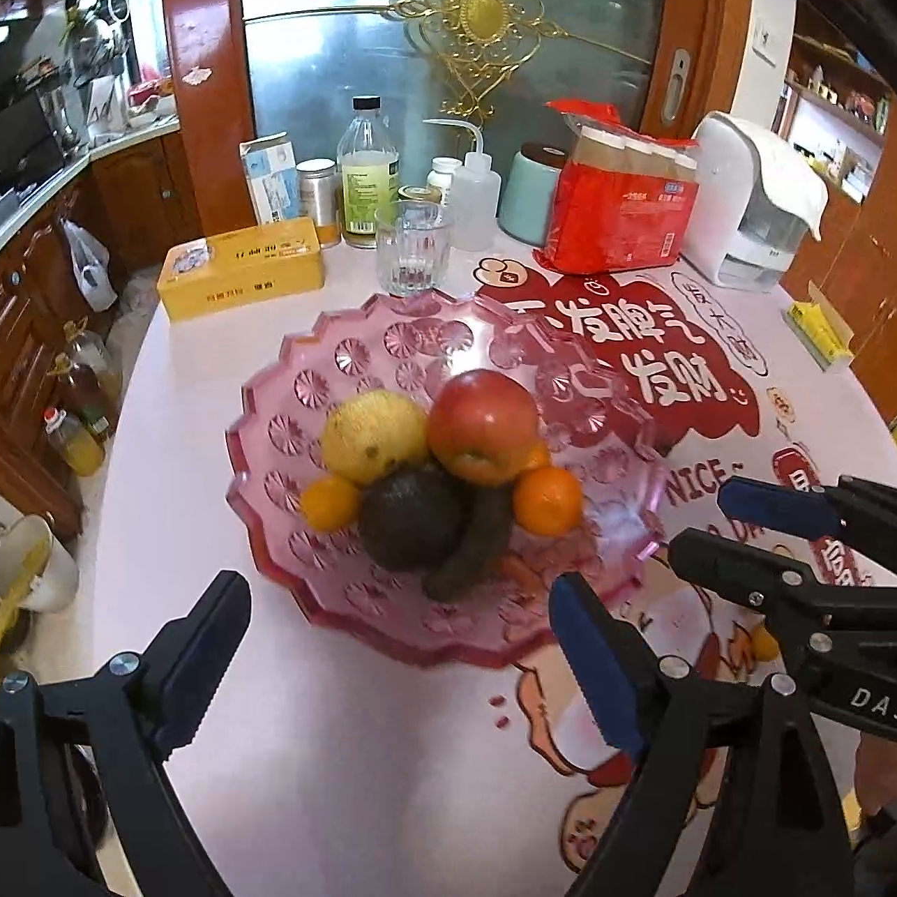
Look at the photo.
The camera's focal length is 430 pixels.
Input: Taking max over x of the image's centre point and the red pack, which would be picked, the centre or the object?
Output: the object
Input: If a cord tied at the lens exactly reached the red pack, would it be too short for the dark avocado?
Output: no
Input: If the yellow pear were mistakenly moved to exactly where the red pack is, would it shift to the left or right?
Output: right
